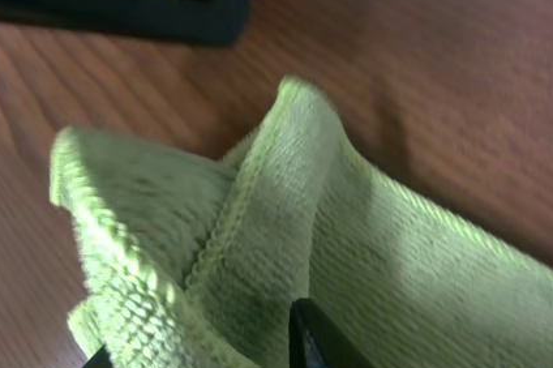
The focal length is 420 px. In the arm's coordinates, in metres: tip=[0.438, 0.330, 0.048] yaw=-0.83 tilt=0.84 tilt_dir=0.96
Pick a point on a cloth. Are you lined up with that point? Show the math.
Cloth: at (523, 343)
Going straight down, the gripper lands at: (257, 341)
Offset right in the image ≈ 0.078 m
Offset up in the image ≈ -0.001 m
Image right, in the arm's axes = (cos(yaw), sin(yaw)) = (cos(-0.83), sin(-0.83)) = (0.675, -0.738)
Image up, in the arm's axes = (-sin(yaw), cos(yaw)) = (0.738, 0.675)
Move = offset right × image right + offset up × image up = 0.078 × (0.675, -0.738) + (-0.001) × (0.738, 0.675) = (0.052, -0.058) m
New position = tip + move = (0.438, 0.330) + (0.052, -0.058) = (0.490, 0.272) m
Length of the move = √(0.052² + (-0.058)²) = 0.078 m
Lined up (within 0.02 m)? 0.078 ≥ 0.02, so no
